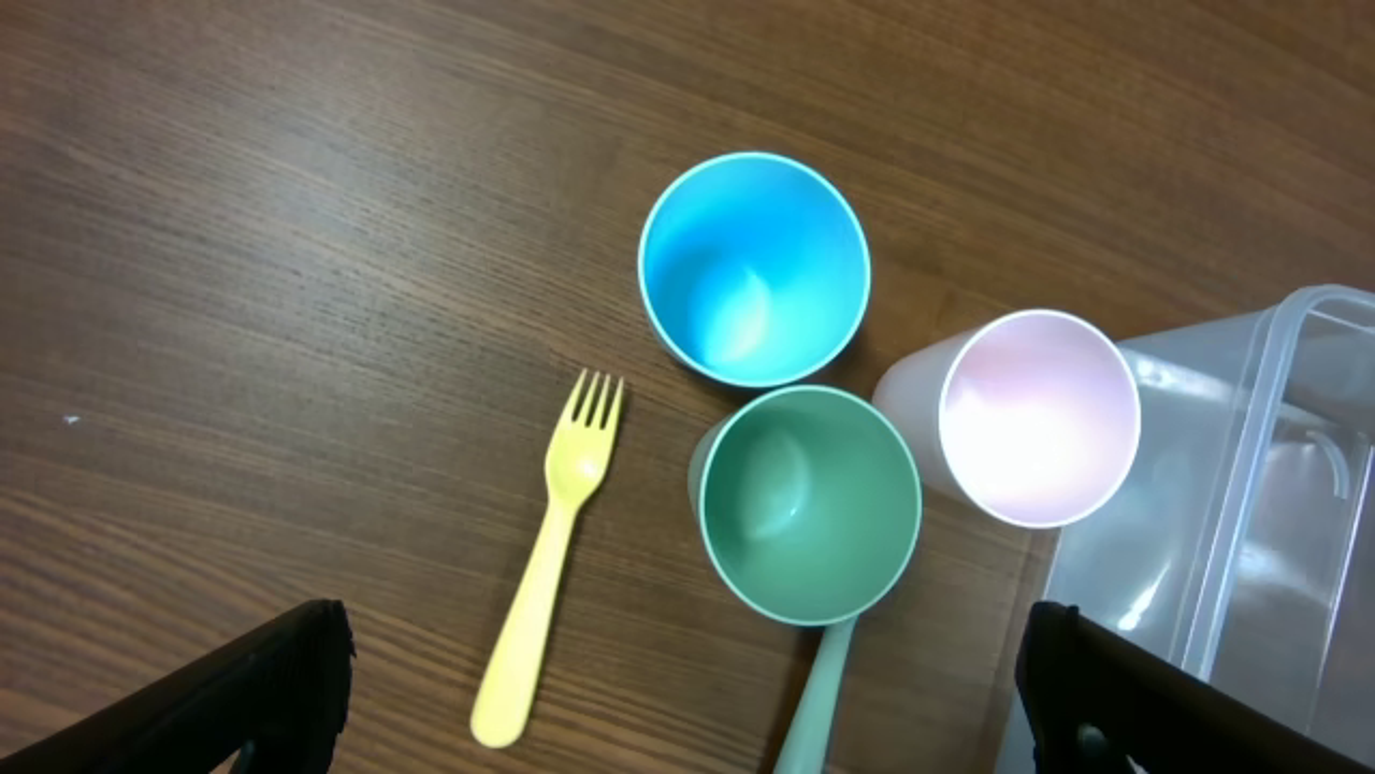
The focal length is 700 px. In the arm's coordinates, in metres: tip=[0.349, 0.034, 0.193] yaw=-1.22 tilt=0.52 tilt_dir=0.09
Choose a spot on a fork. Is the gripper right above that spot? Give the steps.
Fork: at (585, 433)
Where the gripper would land: (617, 488)
Offset right in the image ≈ -0.014 m
Offset up in the image ≈ 0.023 m
Image right, in the arm's axes = (cos(yaw), sin(yaw)) = (cos(-1.22), sin(-1.22)) = (0.344, -0.939)
Image up, in the arm's axes = (-sin(yaw), cos(yaw)) = (0.939, 0.344)
Move = offset right × image right + offset up × image up = -0.014 × (0.344, -0.939) + 0.023 × (0.939, 0.344) = (0.017, 0.021) m
Goal = tip + move = (0.349, 0.034) + (0.017, 0.021) = (0.366, 0.055) m
Distance to move = √(0.017² + 0.021²) = 0.027 m
Lined up (within 0.02 m)? 0.027 ≥ 0.02, so no
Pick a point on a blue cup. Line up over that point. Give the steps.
Blue cup: at (753, 239)
Where the gripper would land: (617, 488)
Offset right in the image ≈ 0.053 m
Offset up in the image ≈ 0.103 m
Image right, in the arm's axes = (cos(yaw), sin(yaw)) = (cos(-1.22), sin(-1.22)) = (0.344, -0.939)
Image up, in the arm's axes = (-sin(yaw), cos(yaw)) = (0.939, 0.344)
Move = offset right × image right + offset up × image up = 0.053 × (0.344, -0.939) + 0.103 × (0.939, 0.344) = (0.115, -0.014) m
Goal = tip + move = (0.349, 0.034) + (0.115, -0.014) = (0.464, 0.020) m
Distance to move = √(0.115² + (-0.014)²) = 0.116 m
Lined up before moving (within 0.02 m)? 0.116 ≥ 0.02, so no
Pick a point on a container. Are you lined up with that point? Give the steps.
Container: at (1219, 562)
Where the gripper would land: (617, 488)
Offset right in the image ≈ 0.201 m
Offset up in the image ≈ -0.018 m
Image right, in the arm's axes = (cos(yaw), sin(yaw)) = (cos(-1.22), sin(-1.22)) = (0.344, -0.939)
Image up, in the arm's axes = (-sin(yaw), cos(yaw)) = (0.939, 0.344)
Move = offset right × image right + offset up × image up = 0.201 × (0.344, -0.939) + (-0.018) × (0.939, 0.344) = (0.052, -0.195) m
Goal = tip + move = (0.349, 0.034) + (0.052, -0.195) = (0.401, -0.161) m
Distance to move = √(0.052² + (-0.195)²) = 0.202 m
Lined up (within 0.02 m)? 0.202 ≥ 0.02, so no
